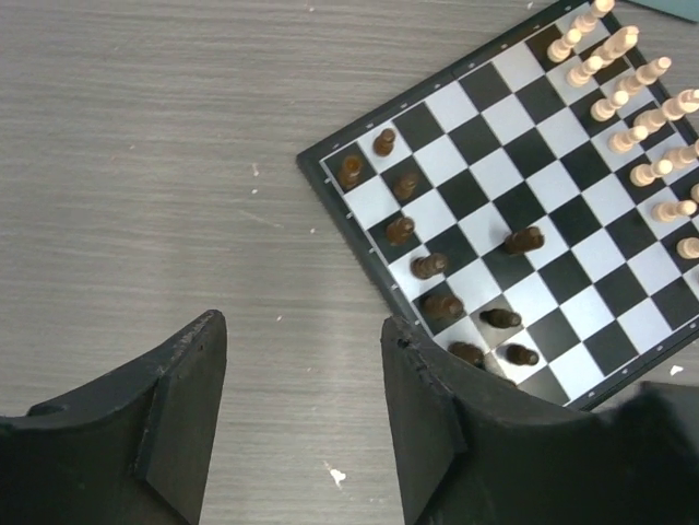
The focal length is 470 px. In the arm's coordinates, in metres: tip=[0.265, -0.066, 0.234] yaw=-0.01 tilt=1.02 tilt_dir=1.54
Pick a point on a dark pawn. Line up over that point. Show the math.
Dark pawn: at (523, 241)
Going straight down, the gripper lands at: (296, 329)
Offset right in the image ≈ 0.160 m
Offset up in the image ≈ 0.061 m
Image right, in the arm's axes = (cos(yaw), sin(yaw)) = (cos(-0.01), sin(-0.01)) = (1.000, -0.010)
Image up, in the arm's axes = (-sin(yaw), cos(yaw)) = (0.010, 1.000)
Move = offset right × image right + offset up × image up = 0.160 × (1.000, -0.010) + 0.061 × (0.010, 1.000) = (0.161, 0.059) m
Goal = tip + move = (0.265, -0.066) + (0.161, 0.059) = (0.426, -0.007) m
Distance to move = √(0.161² + 0.059²) = 0.171 m
Lined up to begin with (within 0.02 m)? 0.171 ≥ 0.02, so no
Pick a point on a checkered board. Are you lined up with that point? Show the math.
Checkered board: at (501, 139)
Going straight down, the gripper lands at: (296, 329)
Offset right in the image ≈ 0.161 m
Offset up in the image ≈ 0.146 m
Image right, in the arm's axes = (cos(yaw), sin(yaw)) = (cos(-0.01), sin(-0.01)) = (1.000, -0.010)
Image up, in the arm's axes = (-sin(yaw), cos(yaw)) = (0.010, 1.000)
Move = offset right × image right + offset up × image up = 0.161 × (1.000, -0.010) + 0.146 × (0.010, 1.000) = (0.162, 0.144) m
Goal = tip + move = (0.265, -0.066) + (0.162, 0.144) = (0.427, 0.078) m
Distance to move = √(0.162² + 0.144²) = 0.217 m
Lined up (within 0.02 m)? 0.217 ≥ 0.02, so no
